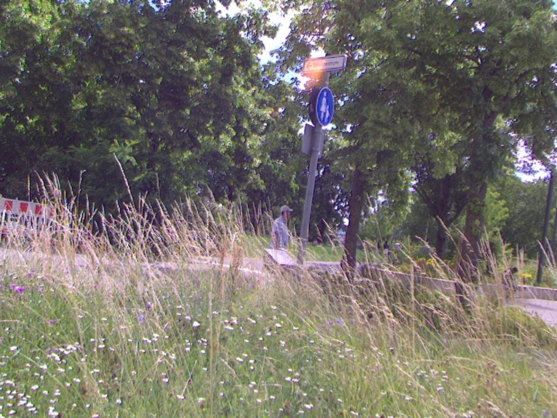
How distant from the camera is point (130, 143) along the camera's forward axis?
15.2 m

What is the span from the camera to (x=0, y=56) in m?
15.7

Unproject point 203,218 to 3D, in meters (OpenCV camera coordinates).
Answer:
(-2.71, 0.32, 21.35)

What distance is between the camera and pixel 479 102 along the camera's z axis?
1188 centimetres

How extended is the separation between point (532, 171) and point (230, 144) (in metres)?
14.6

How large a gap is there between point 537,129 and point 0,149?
1629 centimetres

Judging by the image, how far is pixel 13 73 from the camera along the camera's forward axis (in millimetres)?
16386

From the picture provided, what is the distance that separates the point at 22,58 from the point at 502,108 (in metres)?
12.0

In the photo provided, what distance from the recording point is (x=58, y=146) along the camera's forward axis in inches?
692

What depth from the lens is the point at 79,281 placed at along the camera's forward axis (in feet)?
17.0

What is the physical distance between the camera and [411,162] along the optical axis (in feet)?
44.9

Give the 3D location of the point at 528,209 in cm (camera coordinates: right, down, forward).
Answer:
(2891, 6, 7320)

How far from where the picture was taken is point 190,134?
18873mm

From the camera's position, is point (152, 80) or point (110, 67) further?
point (152, 80)

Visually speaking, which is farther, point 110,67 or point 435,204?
point 435,204

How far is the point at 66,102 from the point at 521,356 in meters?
15.2

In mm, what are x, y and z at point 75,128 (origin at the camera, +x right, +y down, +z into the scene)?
(-5881, -2235, 16944)

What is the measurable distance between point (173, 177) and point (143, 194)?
1.72 meters

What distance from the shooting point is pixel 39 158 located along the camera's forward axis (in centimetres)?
1661

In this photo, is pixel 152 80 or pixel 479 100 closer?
pixel 479 100

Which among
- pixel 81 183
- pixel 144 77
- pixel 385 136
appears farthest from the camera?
pixel 81 183

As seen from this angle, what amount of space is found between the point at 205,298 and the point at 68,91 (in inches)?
529

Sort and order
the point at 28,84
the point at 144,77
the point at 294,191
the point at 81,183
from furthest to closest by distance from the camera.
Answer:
the point at 294,191
the point at 81,183
the point at 144,77
the point at 28,84
